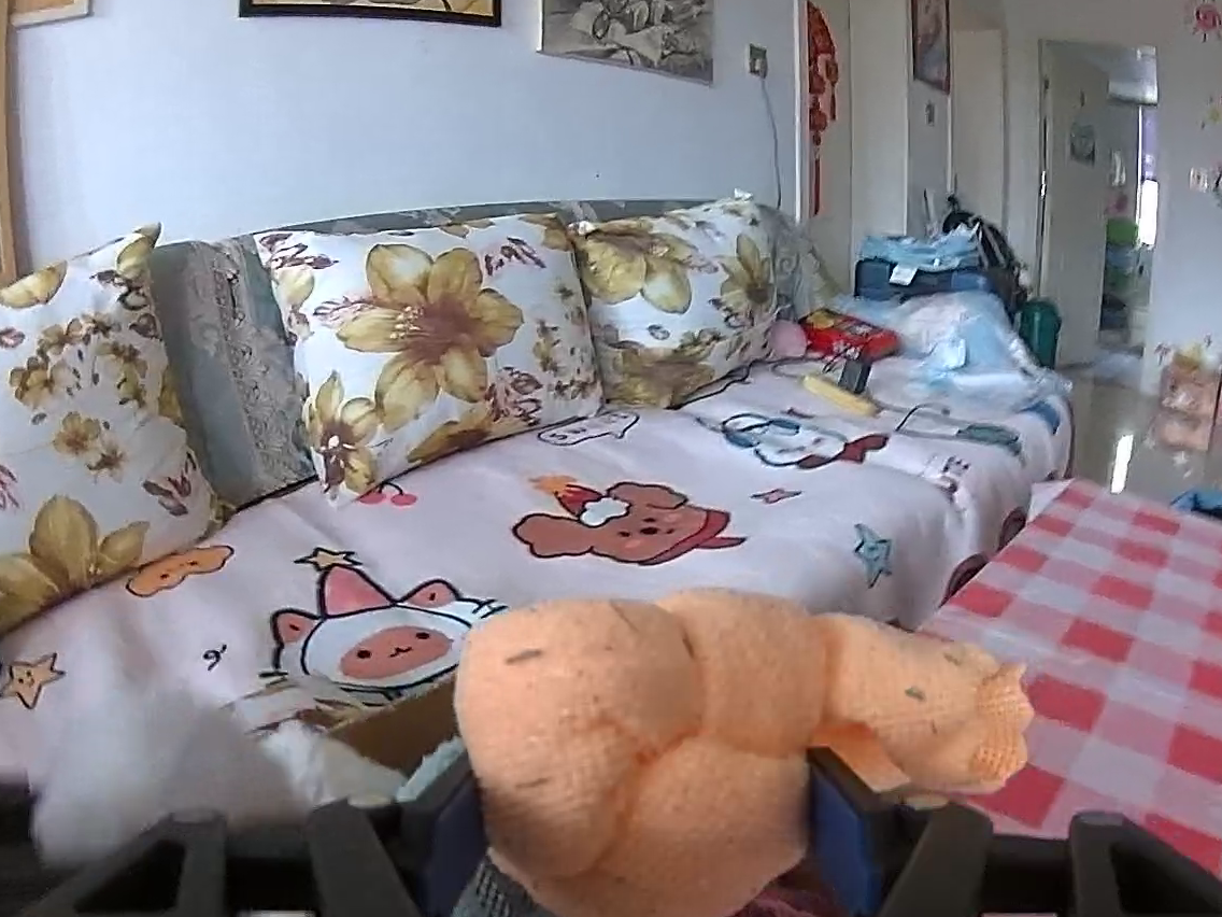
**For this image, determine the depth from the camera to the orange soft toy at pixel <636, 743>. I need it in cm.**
11 centimeters

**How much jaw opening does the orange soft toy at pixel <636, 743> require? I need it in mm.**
49 millimeters

